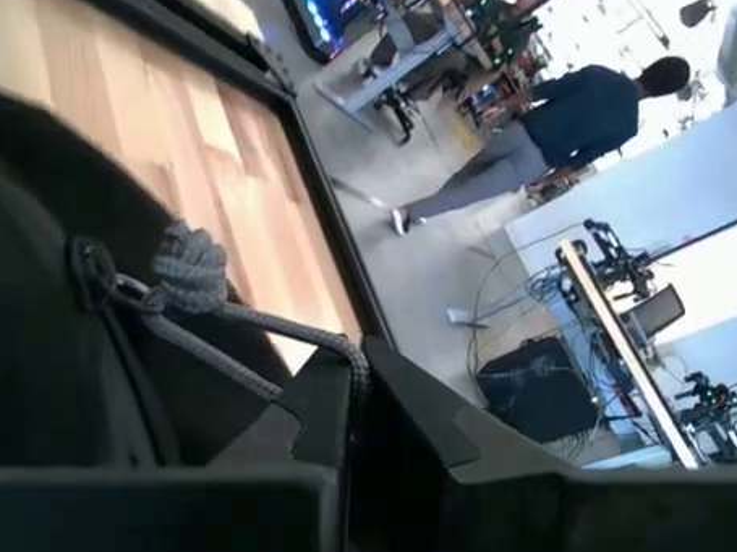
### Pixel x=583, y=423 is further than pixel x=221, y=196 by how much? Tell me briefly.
Close to 235.1cm.

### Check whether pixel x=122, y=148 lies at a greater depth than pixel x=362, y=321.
no

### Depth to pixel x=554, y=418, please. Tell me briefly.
277.4cm from the camera.

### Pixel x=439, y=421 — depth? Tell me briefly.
7.0cm or so.

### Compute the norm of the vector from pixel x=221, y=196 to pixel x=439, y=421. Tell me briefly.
I'd say 34.5cm.

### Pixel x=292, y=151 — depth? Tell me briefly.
Somewhere near 52.9cm.

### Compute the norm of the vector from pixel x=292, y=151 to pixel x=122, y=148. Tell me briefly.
Close to 23.1cm.

